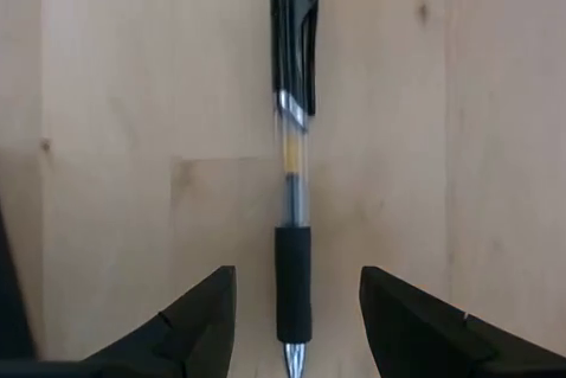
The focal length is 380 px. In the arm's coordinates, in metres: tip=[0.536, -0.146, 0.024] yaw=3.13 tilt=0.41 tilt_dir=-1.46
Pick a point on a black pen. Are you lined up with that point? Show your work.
Black pen: at (293, 203)
Going straight down, the gripper lands at: (294, 274)
Gap right in the picture ~ -0.001 m
Gap up in the picture ~ 0.023 m
Picture right, in the arm's axes = (cos(yaw), sin(yaw)) = (cos(3.13), sin(3.13)) = (-1.000, 0.012)
Picture up, in the arm's axes = (-sin(yaw), cos(yaw)) = (-0.012, -1.000)
Move = gap right * picture right + gap up * picture up = -0.001 * (-1.000, 0.012) + 0.023 * (-0.012, -1.000) = (0.001, -0.023) m
Goal = tip + move = (0.536, -0.146) + (0.001, -0.023) = (0.537, -0.169) m
Distance to move = sqrt(0.001**2 + (-0.023)**2) = 0.023 m
Lined up (within 0.02 m)? 0.023 >= 0.02, so no
